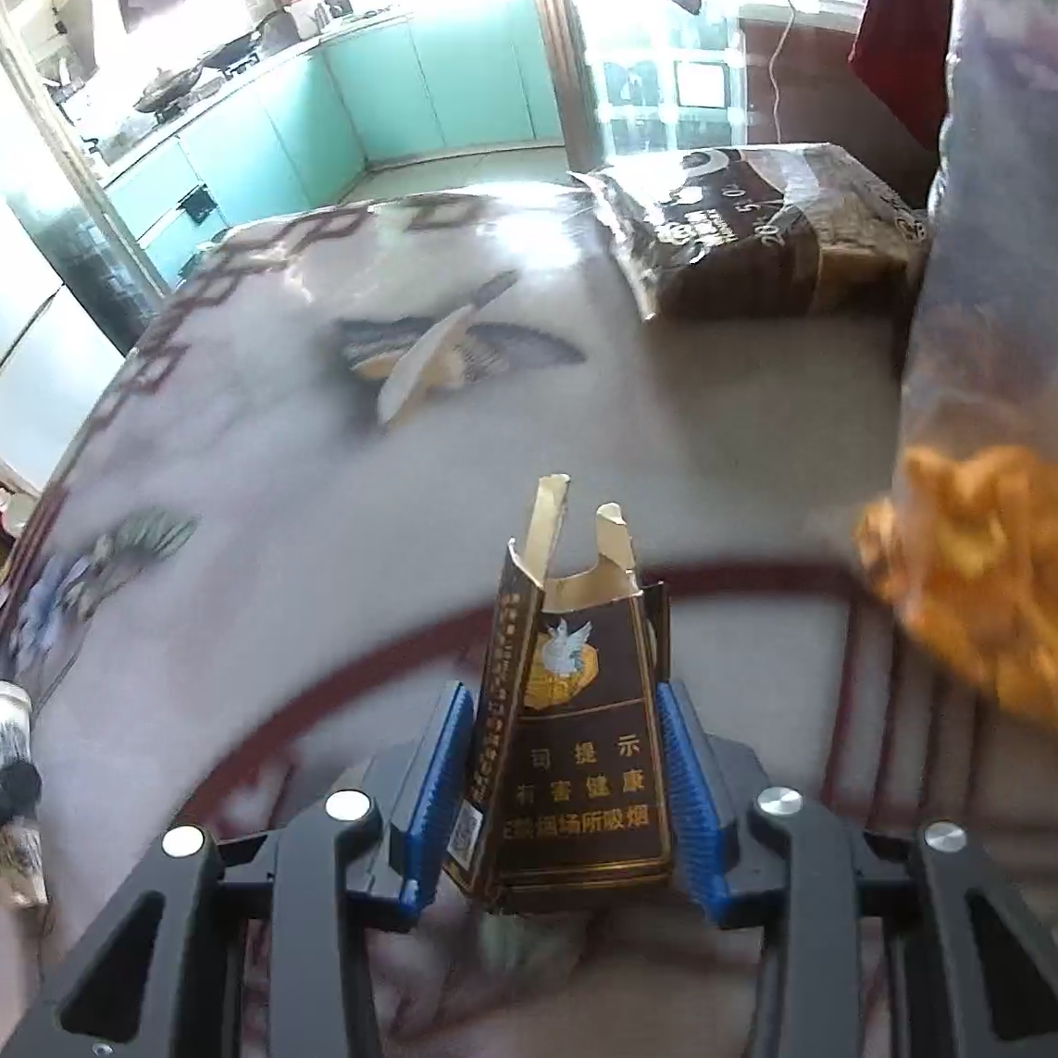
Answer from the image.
[request] To bring the cigarette box at (x=569, y=740) to the dark brown package, is the motion to the right or to the left in the image?
[reply] right
[request] Given a 0.7 inches finger opening, is the cigarette box at (x=569, y=740) narrow enough?
[reply] No.
[request] With the cigarette box at (x=569, y=740) as the fixed target, is the dark brown package moved down or up in the image?
[reply] down
[request] With respect to the dark brown package, where is the cigarette box at (x=569, y=740) in depth from the camera: closer or farther?
[reply] closer
